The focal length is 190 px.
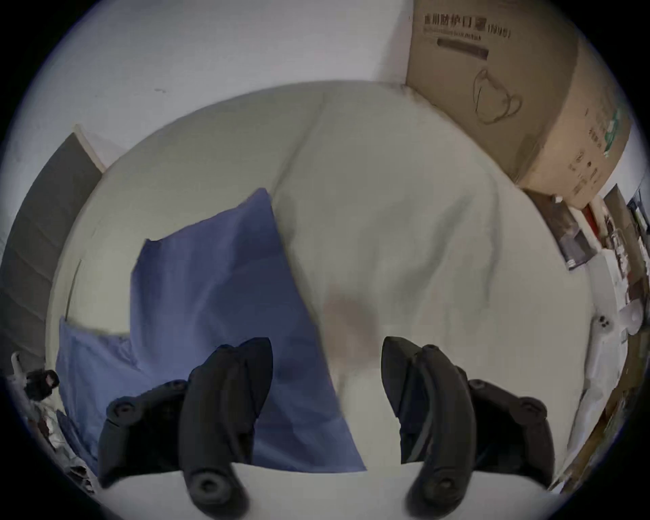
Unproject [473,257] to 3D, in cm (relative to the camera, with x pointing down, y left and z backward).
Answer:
(-0.2, -13.9, -14.6)

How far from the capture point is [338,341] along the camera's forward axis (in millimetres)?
123

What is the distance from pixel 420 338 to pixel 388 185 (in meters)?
0.152

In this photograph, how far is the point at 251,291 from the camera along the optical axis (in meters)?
0.140

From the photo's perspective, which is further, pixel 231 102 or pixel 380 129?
pixel 231 102

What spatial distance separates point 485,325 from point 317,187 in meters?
0.207

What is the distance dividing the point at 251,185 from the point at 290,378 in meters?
0.197

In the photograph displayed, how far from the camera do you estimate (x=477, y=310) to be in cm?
12.5

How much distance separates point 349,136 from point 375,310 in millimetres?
241

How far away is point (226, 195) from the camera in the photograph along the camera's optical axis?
196 mm

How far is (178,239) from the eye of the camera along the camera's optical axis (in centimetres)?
16.8

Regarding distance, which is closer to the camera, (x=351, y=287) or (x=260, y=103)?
(x=351, y=287)

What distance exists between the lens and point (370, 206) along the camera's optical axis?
6.92 inches

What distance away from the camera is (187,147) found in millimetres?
288

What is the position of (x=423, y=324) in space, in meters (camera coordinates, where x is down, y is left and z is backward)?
(0.047, -0.072, -0.124)

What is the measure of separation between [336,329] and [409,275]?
2.79 inches

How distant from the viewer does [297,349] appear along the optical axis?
0.119 metres

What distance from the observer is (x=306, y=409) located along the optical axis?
0.331ft

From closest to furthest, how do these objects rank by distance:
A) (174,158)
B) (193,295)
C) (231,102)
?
(193,295), (174,158), (231,102)

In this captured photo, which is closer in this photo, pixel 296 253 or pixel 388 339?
pixel 388 339

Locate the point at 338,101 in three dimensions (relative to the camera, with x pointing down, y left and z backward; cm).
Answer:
(-34.9, -2.9, -32.8)

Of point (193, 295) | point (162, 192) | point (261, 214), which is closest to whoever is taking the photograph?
point (193, 295)
